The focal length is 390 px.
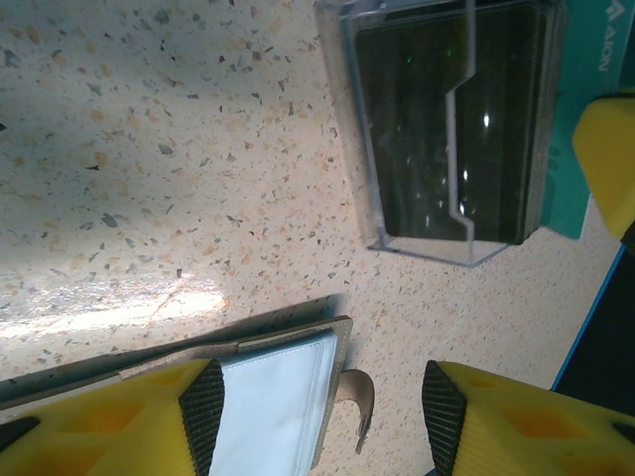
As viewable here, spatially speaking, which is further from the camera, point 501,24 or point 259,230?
point 259,230

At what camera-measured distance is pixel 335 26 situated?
0.435 ft

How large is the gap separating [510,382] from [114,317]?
0.378 ft

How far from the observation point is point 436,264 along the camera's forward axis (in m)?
0.231

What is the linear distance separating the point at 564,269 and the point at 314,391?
320mm

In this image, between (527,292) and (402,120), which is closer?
(402,120)

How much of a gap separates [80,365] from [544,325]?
436mm

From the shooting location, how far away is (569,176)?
14.0 centimetres

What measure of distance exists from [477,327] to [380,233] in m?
0.169

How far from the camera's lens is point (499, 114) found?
0.402ft

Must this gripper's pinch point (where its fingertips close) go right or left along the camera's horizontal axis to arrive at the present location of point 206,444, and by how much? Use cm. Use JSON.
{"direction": "left", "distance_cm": 2.5}

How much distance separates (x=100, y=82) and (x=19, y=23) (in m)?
0.019

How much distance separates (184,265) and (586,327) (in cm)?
63.6

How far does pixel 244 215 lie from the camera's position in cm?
14.0

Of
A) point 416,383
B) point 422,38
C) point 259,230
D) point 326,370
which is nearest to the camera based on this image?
point 422,38

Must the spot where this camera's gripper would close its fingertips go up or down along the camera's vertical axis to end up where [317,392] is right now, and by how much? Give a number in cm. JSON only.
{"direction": "down", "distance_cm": 4.1}

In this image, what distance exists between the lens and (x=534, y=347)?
425 mm

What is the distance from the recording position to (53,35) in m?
0.090

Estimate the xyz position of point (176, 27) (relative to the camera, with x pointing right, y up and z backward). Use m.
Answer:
(-0.038, 0.057, -0.104)

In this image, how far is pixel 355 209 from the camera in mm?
173

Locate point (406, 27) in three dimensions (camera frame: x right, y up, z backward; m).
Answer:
(0.028, 0.067, -0.123)

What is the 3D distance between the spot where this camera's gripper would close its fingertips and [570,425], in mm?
51

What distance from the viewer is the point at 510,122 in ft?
0.403

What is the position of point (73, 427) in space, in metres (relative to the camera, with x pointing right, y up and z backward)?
(-0.039, -0.030, -0.061)

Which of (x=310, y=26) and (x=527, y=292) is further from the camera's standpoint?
(x=527, y=292)

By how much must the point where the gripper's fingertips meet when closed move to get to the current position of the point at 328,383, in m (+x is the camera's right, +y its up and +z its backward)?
(0.004, -0.038, -0.097)

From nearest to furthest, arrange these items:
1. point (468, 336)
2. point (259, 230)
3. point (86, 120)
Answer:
1. point (86, 120)
2. point (259, 230)
3. point (468, 336)
